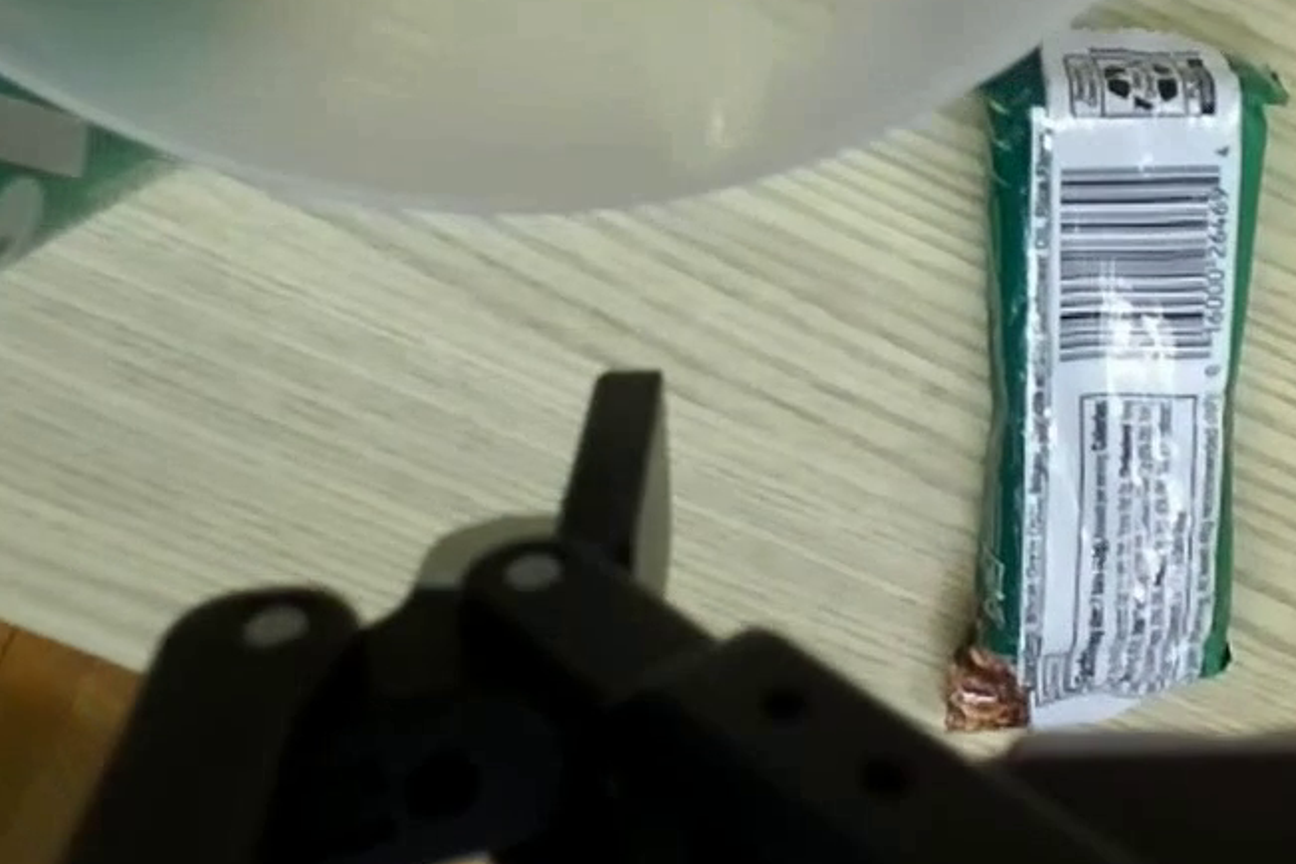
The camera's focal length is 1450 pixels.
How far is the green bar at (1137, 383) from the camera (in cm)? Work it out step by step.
Actual span: about 3.9 cm
Opposite edges: (992, 377), (1235, 388)
Span in pixels = sqrt((1235 - 992)^2 + (388 - 377)^2) = 243 px
Distance from the camera = focal length * actual span / span in pixels = 1450 * 3.9 / 243 = 23.3 cm
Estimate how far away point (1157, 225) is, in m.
0.228
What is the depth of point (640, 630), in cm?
10.4
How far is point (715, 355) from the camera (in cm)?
25.8
